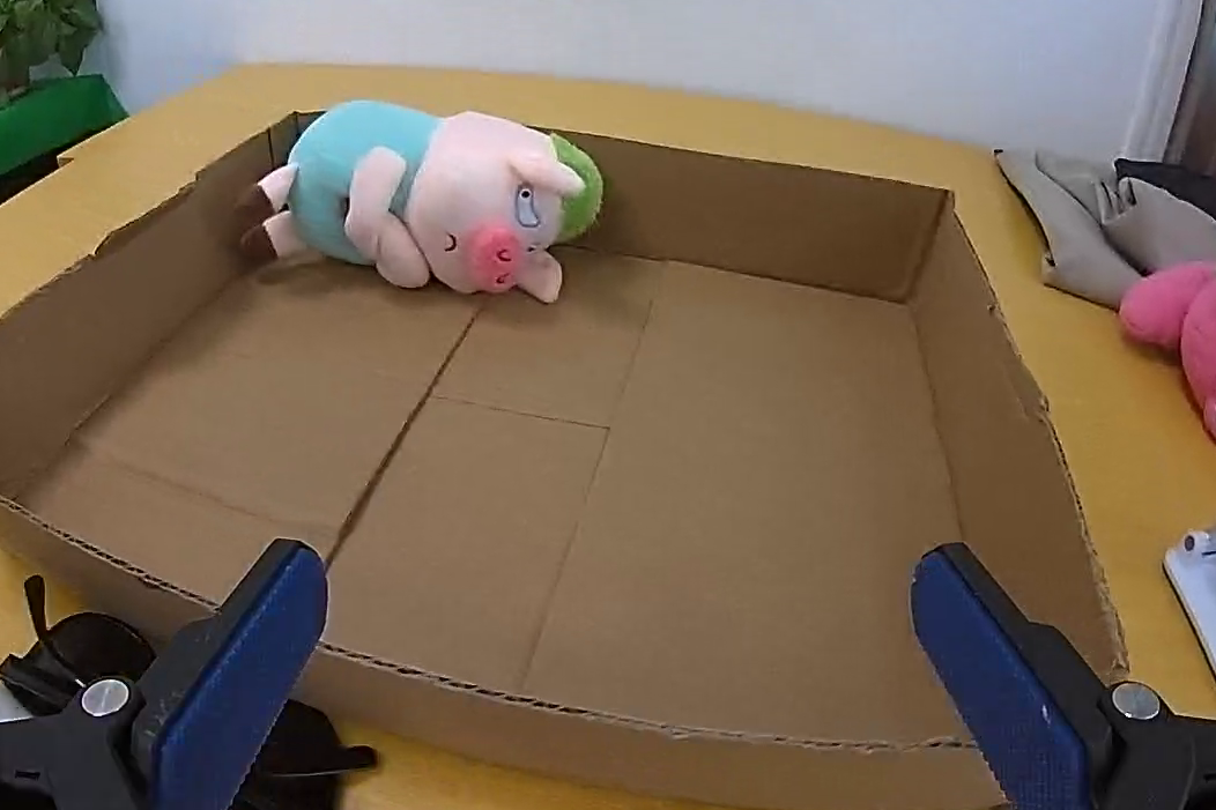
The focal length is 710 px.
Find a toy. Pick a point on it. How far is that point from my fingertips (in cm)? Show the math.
Where the fingertips would meet: pixel (626, 536), depth: about 12.9 cm
Toy: pixel (400, 191), depth: about 36.4 cm
Ahead = object depth - fingertip depth = 36.4 - 12.9 = 23.5 cm
Right of the fingertips: about -11.9 cm
Down from the fingertips: about -11.6 cm
Straight-line distance = sqrt(ahead^2 + right^2 + down^2) = sqrt(23.5^2 + (-11.9)^2 + (-11.6)^2) = 28.8 cm
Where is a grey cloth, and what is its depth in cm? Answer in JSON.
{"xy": [1106, 228], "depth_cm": 52.3}
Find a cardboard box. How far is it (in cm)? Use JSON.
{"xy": [625, 530], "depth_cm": 28.0}
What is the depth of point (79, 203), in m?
0.513
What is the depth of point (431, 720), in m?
0.164
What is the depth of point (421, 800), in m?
0.183
